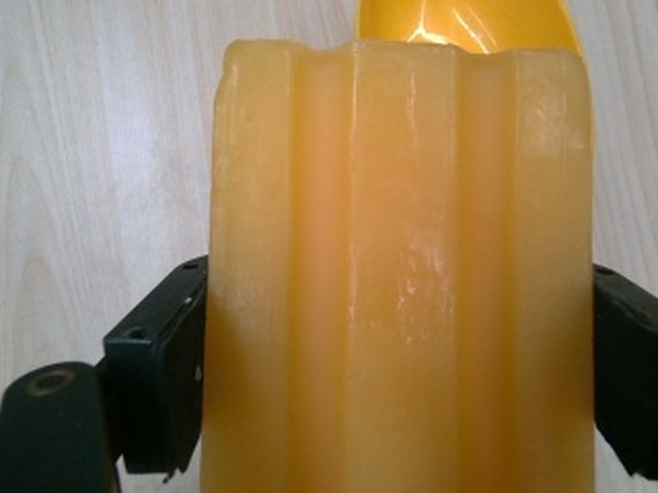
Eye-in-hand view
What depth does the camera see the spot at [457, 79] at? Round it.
8 cm from the camera.
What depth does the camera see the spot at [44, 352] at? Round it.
19 cm from the camera.
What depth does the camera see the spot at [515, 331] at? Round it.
7 cm from the camera.
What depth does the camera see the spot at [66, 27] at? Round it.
20 cm from the camera.
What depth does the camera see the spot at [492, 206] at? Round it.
8 cm from the camera.
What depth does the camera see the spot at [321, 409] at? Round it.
7 cm from the camera.
